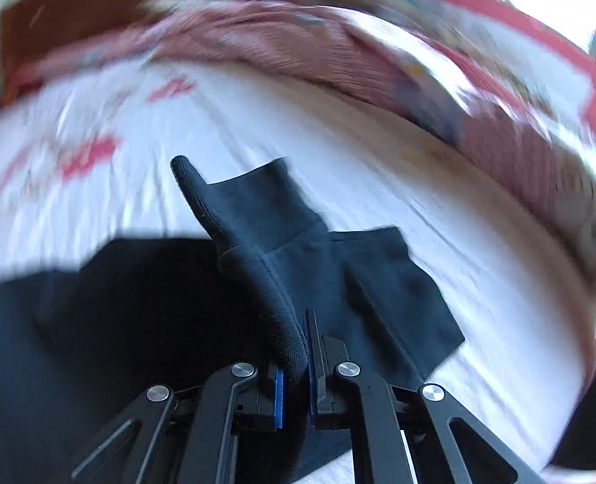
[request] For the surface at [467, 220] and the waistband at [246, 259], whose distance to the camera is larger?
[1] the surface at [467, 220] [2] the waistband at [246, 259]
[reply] 1
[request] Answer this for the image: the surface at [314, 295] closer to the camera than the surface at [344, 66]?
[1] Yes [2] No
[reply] 1
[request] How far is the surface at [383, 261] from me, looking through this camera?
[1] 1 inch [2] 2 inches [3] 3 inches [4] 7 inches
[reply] 4
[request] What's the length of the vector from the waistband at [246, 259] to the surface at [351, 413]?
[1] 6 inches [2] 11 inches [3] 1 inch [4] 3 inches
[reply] 4
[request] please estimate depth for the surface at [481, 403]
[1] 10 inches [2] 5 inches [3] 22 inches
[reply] 2
